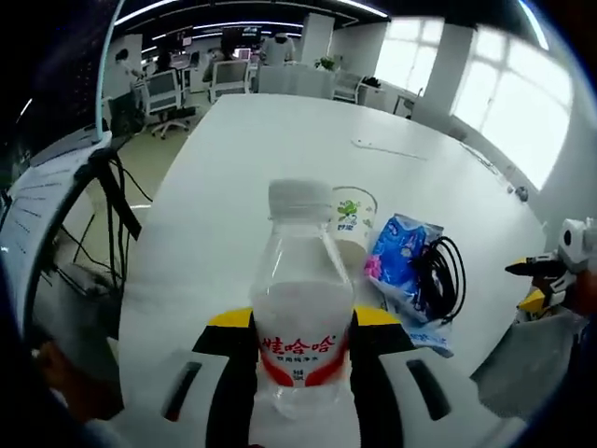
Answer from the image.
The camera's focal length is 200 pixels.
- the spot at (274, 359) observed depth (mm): 82
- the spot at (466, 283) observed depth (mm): 241
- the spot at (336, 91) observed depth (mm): 2663
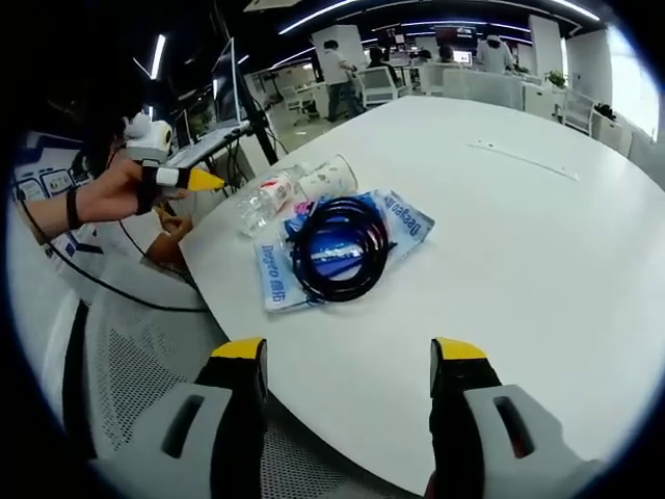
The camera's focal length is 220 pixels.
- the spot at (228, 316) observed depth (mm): 246
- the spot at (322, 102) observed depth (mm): 3678
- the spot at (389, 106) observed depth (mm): 792
